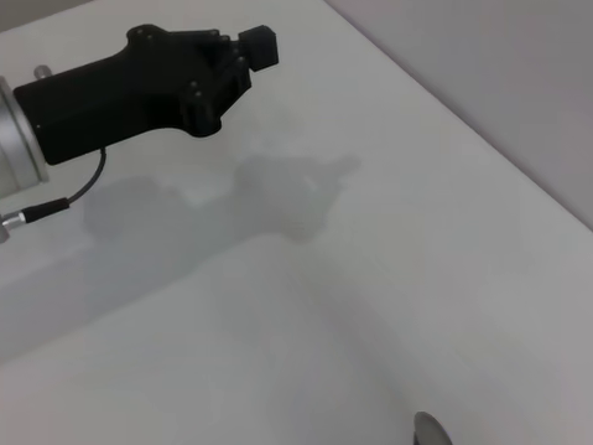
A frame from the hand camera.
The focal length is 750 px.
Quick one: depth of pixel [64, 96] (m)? about 0.358 metres
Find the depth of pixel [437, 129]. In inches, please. about 22.6 inches
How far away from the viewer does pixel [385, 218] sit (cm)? about 51.9 centimetres
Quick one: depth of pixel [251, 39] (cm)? about 41.9 centimetres
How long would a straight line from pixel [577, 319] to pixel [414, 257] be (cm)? about 10.9 centimetres
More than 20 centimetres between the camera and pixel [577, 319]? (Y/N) Y
